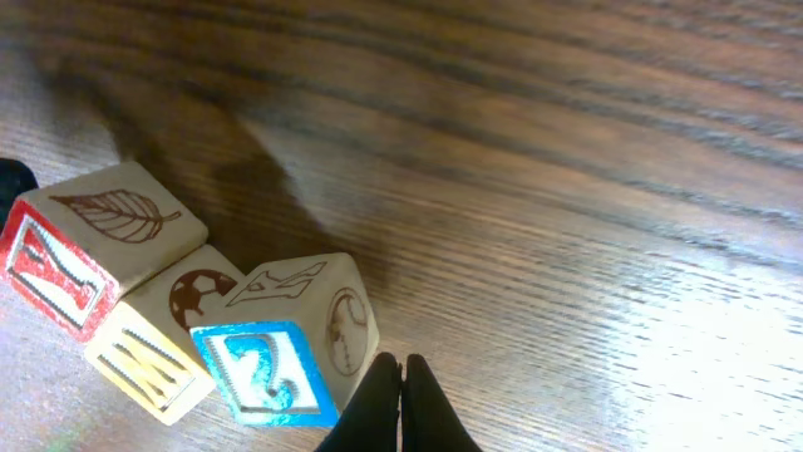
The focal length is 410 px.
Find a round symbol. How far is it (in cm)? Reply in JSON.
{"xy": [346, 319], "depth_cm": 10.1}
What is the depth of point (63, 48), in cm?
10.8
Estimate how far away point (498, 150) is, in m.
0.088
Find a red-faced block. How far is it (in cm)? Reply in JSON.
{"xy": [102, 227], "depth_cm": 9.6}
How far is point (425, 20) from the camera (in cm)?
8.2
